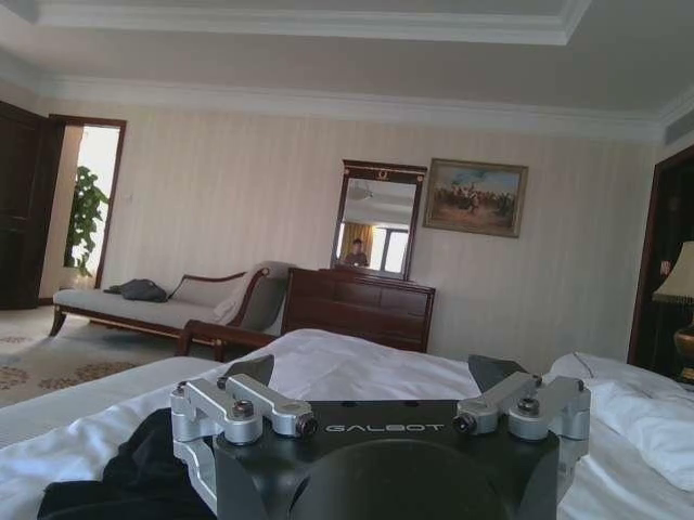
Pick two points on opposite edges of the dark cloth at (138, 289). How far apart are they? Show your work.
True size ~ 48.0 cm
Opposite edges: (111, 286), (165, 292)
Size in the image = sqrt((165 - 111)**2 + (292 - 286)**2) = 54 px
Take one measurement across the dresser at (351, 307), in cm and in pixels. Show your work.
True size ~ 111.7 cm
Opposite edges: (286, 298), (430, 318)
Size in the image = sqrt((430 - 286)**2 + (318 - 298)**2) = 145 px
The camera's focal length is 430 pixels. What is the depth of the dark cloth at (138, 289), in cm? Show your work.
Distance from the camera = focal length * true size / size in the image = 430 * 48.0 / 54 = 382.2 cm
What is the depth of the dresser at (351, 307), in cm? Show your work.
Distance from the camera = focal length * true size / size in the image = 430 * 111.7 / 145 = 331.2 cm
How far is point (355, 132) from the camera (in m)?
3.789
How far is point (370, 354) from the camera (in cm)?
153.2
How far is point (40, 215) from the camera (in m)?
4.293
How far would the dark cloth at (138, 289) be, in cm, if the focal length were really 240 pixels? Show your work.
Distance from the camera = focal length * true size / size in the image = 240 * 48.0 / 54 = 213.3 cm
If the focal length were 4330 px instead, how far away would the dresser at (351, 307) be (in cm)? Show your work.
Distance from the camera = focal length * true size / size in the image = 4330 * 111.7 / 145 = 3335.6 cm
